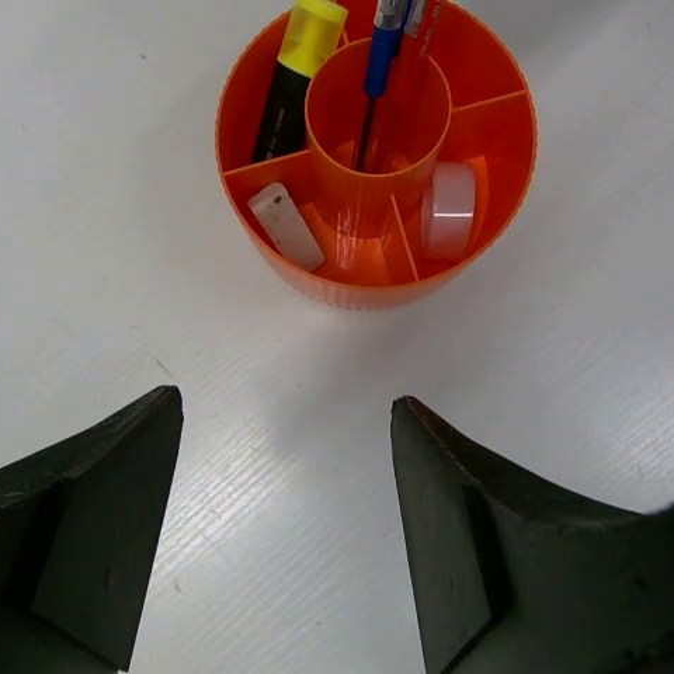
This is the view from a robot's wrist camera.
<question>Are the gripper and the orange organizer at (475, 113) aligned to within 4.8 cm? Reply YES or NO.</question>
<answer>NO</answer>
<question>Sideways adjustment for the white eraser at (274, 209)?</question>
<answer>Left by 1.0 cm</answer>
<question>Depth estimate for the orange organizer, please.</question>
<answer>Roughly 25.9 cm</answer>
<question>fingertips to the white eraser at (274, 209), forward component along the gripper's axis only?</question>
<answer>Roughly 14.3 cm</answer>
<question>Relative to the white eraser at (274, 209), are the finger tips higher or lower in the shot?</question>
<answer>Lower</answer>
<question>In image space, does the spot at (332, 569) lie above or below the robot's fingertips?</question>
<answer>Below</answer>
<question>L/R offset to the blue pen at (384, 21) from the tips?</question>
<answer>Right by 3.6 cm</answer>
